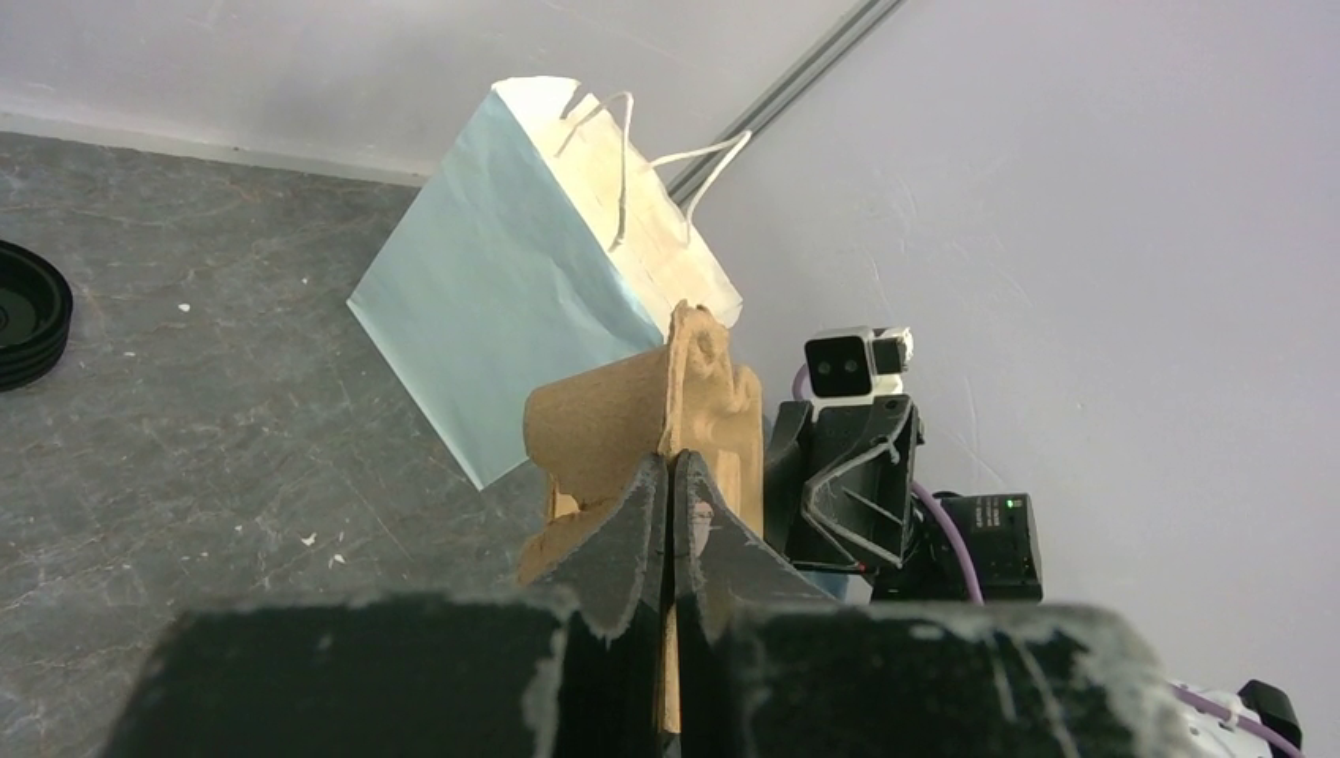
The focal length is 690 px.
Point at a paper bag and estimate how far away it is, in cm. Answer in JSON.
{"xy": [542, 259], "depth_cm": 48.9}
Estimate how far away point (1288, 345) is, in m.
0.643
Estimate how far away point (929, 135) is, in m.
0.825
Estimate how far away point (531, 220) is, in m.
0.480
